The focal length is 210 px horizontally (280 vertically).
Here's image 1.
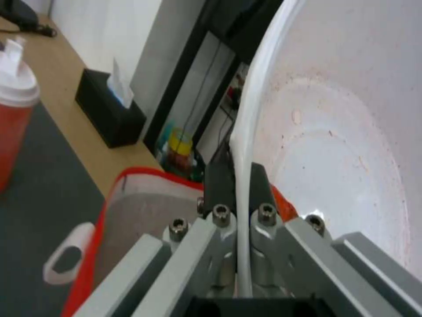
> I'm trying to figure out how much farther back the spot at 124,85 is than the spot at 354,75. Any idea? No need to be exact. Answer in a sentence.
With the spot at 354,75 set to zero depth, the spot at 124,85 sits at 52 centimeters.
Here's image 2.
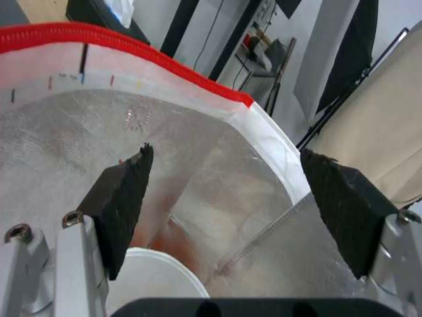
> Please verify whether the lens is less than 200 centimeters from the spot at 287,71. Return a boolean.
false
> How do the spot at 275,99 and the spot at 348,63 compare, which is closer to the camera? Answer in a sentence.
Checking the spot at 275,99 against the spot at 348,63, the one with less depth is the spot at 348,63.
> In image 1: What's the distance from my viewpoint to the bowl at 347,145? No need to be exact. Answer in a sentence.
The bowl at 347,145 has a depth from the camera of 19 centimeters.
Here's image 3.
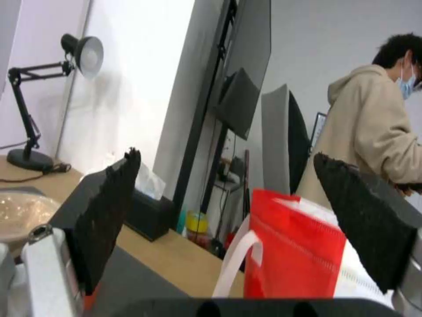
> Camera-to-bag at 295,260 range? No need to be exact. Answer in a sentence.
The range from the camera to the bag at 295,260 is 22 centimeters.
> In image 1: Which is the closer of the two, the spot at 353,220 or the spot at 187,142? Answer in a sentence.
Measured from the camera, the closer of the spot at 353,220 and the spot at 187,142 is the spot at 353,220.
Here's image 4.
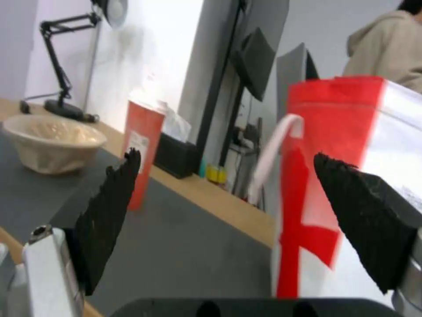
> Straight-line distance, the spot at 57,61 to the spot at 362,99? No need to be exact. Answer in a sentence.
Measured in 3D, the distance from the spot at 57,61 to the spot at 362,99 is 112 centimeters.
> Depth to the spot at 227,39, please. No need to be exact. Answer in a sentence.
Looking through the camera, the spot at 227,39 is about 97 centimeters away.
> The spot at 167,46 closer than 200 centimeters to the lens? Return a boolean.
true
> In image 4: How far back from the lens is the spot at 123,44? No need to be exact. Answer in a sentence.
The distance between the camera and the spot at 123,44 comes out to 104 centimeters.
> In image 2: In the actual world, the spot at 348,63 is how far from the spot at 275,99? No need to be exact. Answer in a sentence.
The spot at 348,63 and the spot at 275,99 are 107 centimeters apart.
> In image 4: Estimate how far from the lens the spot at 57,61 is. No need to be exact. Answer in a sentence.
Seen from the camera, the spot at 57,61 lies at a depth of 92 centimeters.
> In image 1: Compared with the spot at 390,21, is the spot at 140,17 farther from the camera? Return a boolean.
true
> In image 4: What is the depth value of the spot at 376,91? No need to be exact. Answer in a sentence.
Seen from the camera, the spot at 376,91 lies at a depth of 20 centimeters.
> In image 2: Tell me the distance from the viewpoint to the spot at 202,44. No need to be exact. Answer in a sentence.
The image puts the spot at 202,44 at a depth of 111 centimeters.
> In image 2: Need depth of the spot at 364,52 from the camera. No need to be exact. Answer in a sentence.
By my estimate, the spot at 364,52 is 134 centimeters from the camera.
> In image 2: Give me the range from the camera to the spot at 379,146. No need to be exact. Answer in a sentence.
The depth of the spot at 379,146 is 68 centimeters.
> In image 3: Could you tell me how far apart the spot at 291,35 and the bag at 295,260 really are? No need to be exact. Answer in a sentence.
Measured in 3D, the distance from the spot at 291,35 to the bag at 295,260 is 289 centimeters.
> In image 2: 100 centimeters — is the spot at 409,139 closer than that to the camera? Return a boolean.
true
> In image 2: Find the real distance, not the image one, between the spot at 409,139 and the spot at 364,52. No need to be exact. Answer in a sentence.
The segment joining the spot at 409,139 and the spot at 364,52 has a length of 93 centimeters.
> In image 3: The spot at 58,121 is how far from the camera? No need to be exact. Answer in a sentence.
From the lens, the spot at 58,121 is about 103 centimeters away.
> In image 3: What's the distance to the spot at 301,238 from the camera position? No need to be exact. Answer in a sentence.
From where the picture was taken, the spot at 301,238 is about 21 centimeters away.
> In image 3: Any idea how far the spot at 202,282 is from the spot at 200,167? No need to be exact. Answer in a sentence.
The distance separating the spot at 202,282 and the spot at 200,167 is roughly 72 centimeters.
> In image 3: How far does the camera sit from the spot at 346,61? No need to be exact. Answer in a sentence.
The distance from the camera to the spot at 346,61 is 247 centimeters.
